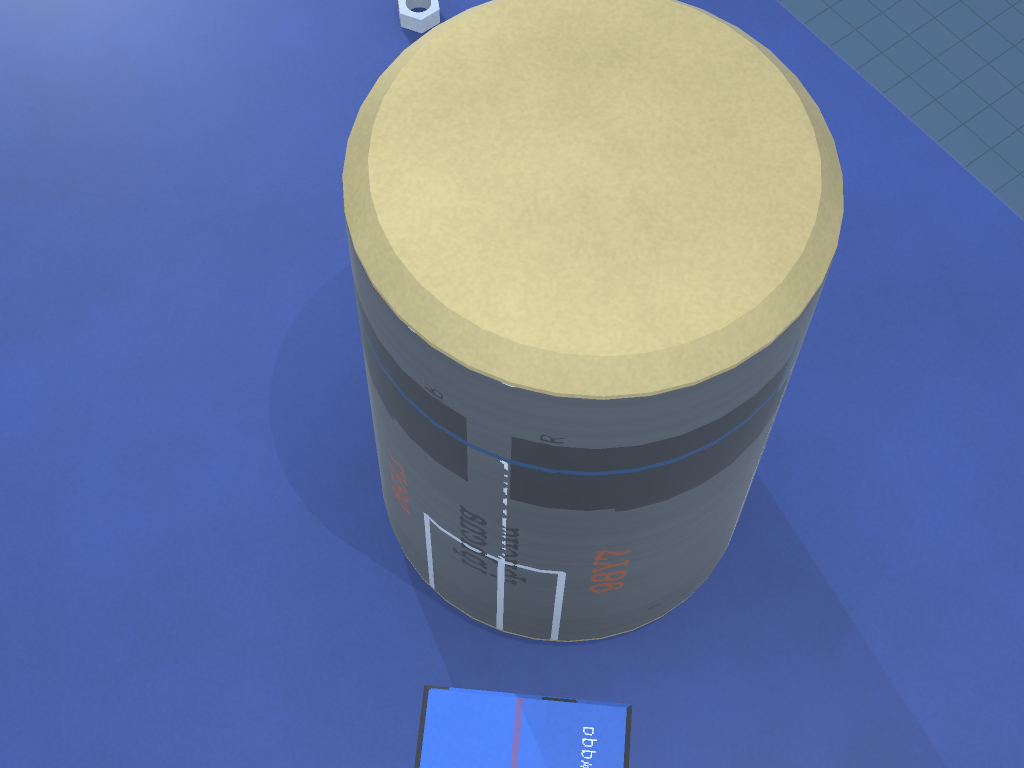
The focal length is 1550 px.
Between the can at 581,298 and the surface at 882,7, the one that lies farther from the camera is the surface at 882,7.
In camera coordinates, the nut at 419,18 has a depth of thirty-seven centimetres.
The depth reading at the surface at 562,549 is twenty-six centimetres.
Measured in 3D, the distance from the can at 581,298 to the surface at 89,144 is nineteen centimetres.
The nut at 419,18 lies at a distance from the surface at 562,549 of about seventeen centimetres.
